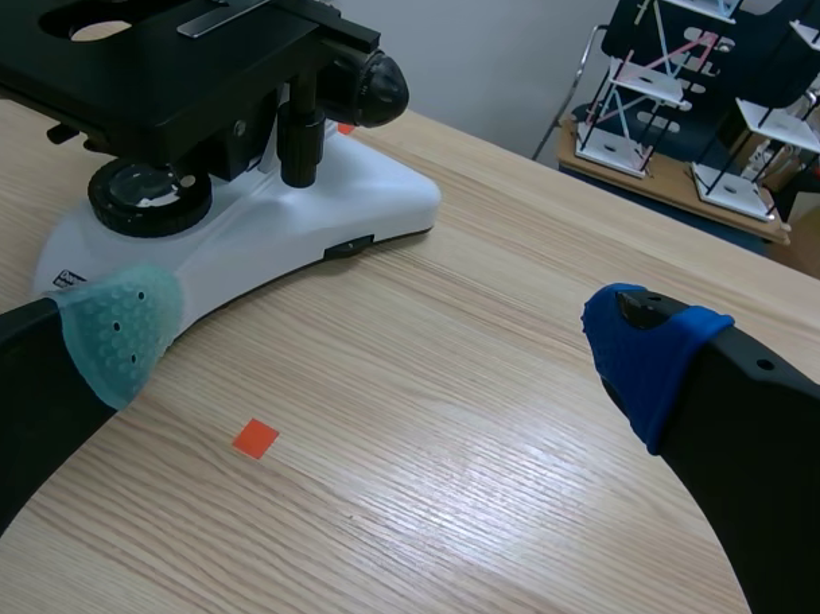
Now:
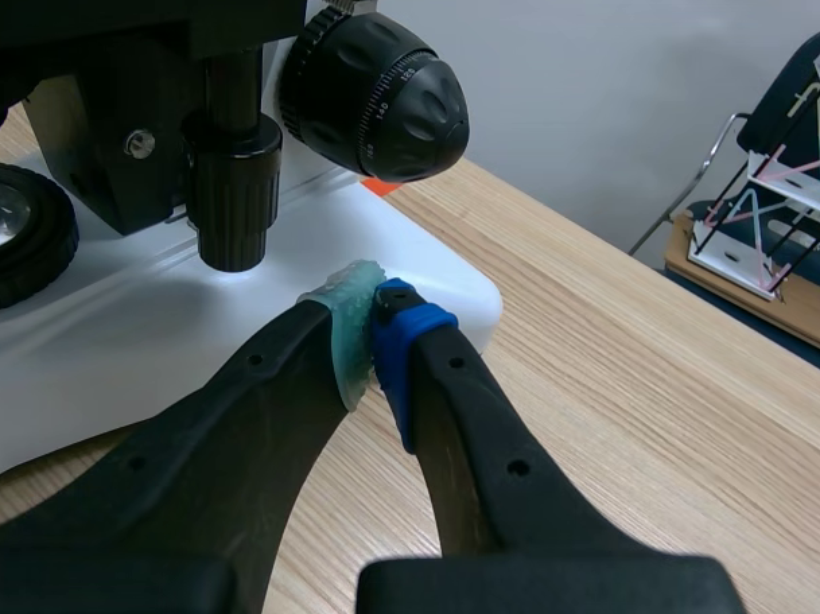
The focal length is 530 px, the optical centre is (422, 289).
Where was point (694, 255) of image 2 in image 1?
[579, 151]
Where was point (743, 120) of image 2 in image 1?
[604, 31]
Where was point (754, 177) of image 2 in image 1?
[614, 79]
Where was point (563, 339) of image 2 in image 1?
[480, 213]
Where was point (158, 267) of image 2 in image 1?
[253, 195]
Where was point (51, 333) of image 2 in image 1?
[216, 235]
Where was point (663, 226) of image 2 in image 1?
[554, 132]
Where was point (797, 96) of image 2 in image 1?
[639, 6]
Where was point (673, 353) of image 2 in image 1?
[550, 211]
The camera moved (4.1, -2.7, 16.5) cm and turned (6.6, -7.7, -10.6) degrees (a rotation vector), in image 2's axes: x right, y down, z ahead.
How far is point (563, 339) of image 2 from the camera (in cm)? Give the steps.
Match in image 1: (480, 213)
Lens distortion: small
With the camera's turn undone = (480, 213) rotated by (-6.6, 7.7, 10.6) degrees = (560, 292)
Shift in y = 292 - 339 = -47 px
Pixels from centre = 292 - 289 = 3 px
Depth = (focal length · move down - pixels from centre · move ahead) / shift = (530 · (-2.7) - 3 · 16.5) / (-47) = (-1431 - 49.5) / (-47) = -1480.5 / (-47) = 31.5 cm
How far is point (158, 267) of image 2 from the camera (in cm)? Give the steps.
Match in image 1: (253, 195)
Lens distortion: small
With the camera's turn undone = (253, 195) rotated by (-6.6, 7.7, 10.6) degrees = (344, 237)
Shift in x = 344 - 158 = 186 px
Pixels from centre = 344 - 422 = -78 px
Depth = (focal length · move right - pixels from centre · move ahead) / shift = (530 · 4.1 - (-78) · 16.5) / 186 = (2173 - (-1287)) / 186 = 3460 / 186 = 18.6 cm
